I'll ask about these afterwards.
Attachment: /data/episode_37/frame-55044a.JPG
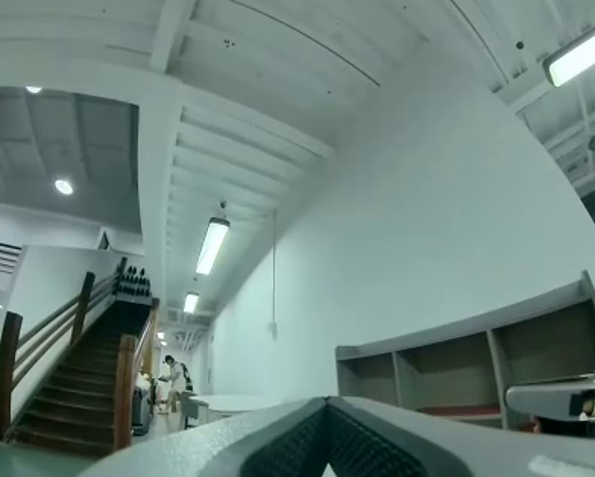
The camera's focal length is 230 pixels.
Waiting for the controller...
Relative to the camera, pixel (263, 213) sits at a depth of 2.56 m.
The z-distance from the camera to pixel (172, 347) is 5.25 m.
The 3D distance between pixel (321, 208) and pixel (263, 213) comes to 1.07 m.
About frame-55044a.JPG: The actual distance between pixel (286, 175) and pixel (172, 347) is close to 5.59 m.
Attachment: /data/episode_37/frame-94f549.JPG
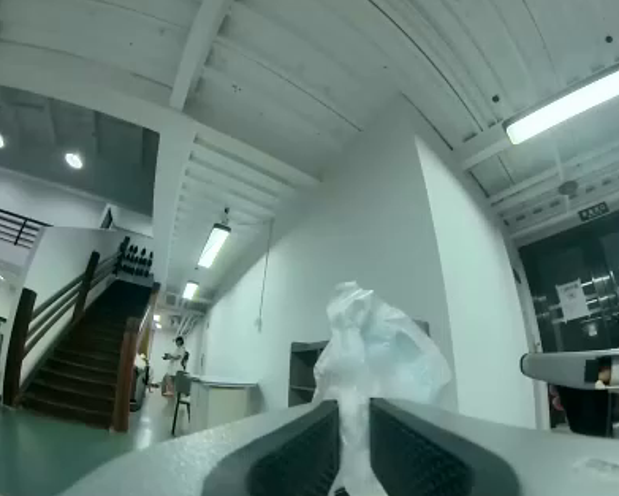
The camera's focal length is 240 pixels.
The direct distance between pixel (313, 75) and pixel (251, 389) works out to 2.68 m.
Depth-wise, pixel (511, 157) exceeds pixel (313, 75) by 0.26 m.
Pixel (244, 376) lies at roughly 2.31 m from the camera.
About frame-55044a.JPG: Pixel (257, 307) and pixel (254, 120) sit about 1.69 m from each other.
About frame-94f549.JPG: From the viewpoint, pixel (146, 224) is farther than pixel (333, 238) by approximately 5.45 m.
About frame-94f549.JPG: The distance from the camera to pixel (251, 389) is 2.09 m.
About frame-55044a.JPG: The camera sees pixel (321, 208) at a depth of 1.65 m.
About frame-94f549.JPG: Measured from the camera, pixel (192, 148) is 2.09 m away.
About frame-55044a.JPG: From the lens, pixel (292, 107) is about 1.62 m away.
